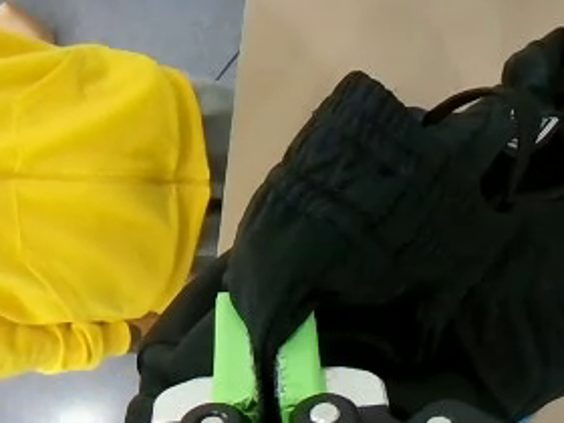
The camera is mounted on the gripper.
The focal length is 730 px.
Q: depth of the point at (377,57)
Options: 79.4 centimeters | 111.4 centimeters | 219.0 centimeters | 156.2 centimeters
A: 79.4 centimeters
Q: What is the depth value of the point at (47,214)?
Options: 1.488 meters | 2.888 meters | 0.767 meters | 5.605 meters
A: 0.767 meters
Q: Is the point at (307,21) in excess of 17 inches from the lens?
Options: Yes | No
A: Yes
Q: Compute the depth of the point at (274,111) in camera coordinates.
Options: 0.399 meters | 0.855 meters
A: 0.855 meters
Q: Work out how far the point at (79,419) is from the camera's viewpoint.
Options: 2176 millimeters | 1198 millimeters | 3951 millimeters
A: 2176 millimeters
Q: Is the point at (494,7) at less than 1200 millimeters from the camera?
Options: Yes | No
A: Yes
